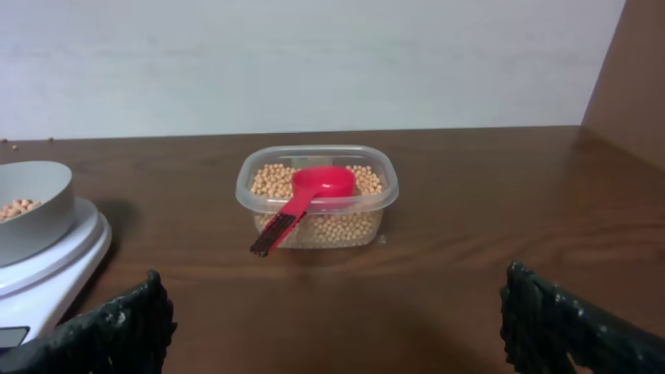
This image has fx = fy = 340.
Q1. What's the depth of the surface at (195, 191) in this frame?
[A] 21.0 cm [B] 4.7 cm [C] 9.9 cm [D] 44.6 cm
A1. D

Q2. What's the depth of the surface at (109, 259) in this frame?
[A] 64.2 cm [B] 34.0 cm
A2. B

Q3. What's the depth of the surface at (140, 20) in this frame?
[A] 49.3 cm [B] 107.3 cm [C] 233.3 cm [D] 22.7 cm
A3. A

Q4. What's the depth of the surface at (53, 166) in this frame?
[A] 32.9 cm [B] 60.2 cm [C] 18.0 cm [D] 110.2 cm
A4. A

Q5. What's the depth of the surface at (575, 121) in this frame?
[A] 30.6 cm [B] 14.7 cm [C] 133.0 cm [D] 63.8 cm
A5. D

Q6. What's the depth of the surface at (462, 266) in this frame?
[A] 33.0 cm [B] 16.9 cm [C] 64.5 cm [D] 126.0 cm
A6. A

